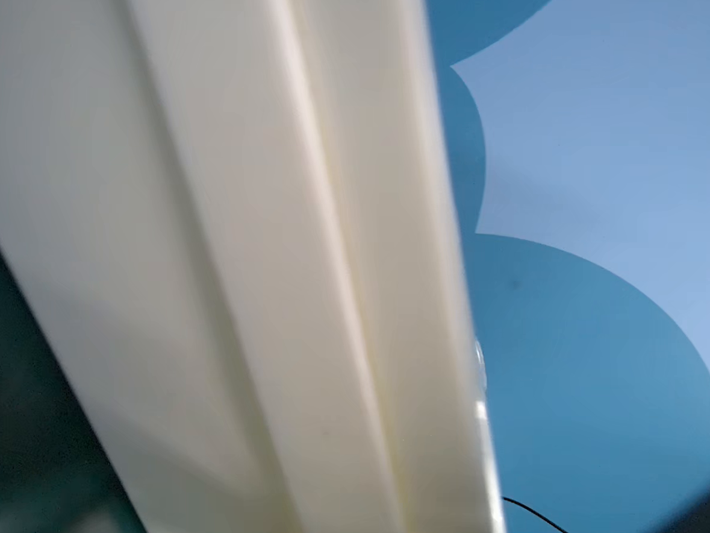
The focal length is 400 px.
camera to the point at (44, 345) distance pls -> Looks like 8.5 centimetres.
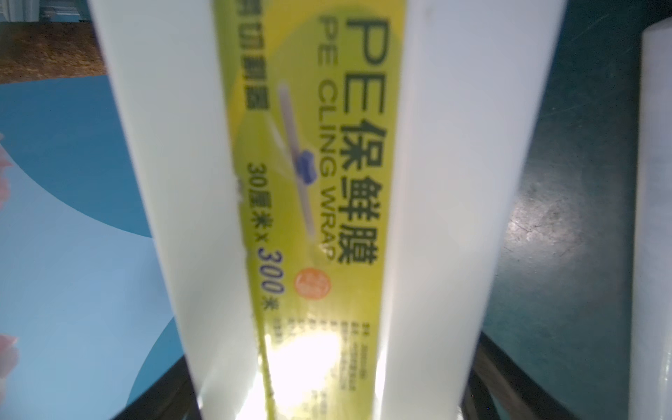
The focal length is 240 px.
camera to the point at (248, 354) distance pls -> Looks like 6.6 centimetres.
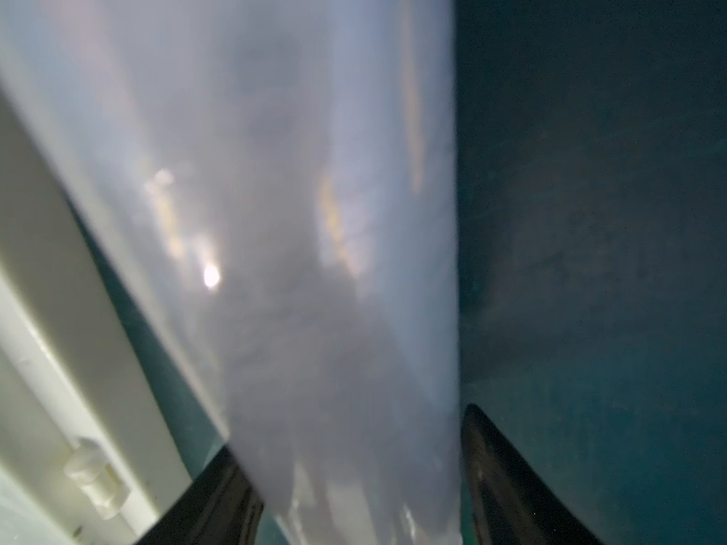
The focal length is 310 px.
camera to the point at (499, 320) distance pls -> Looks like 9.1 centimetres.
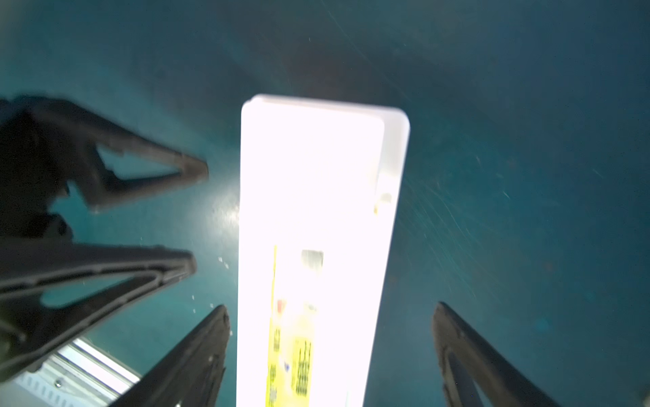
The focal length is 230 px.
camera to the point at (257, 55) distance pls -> Looks like 20.2 centimetres.
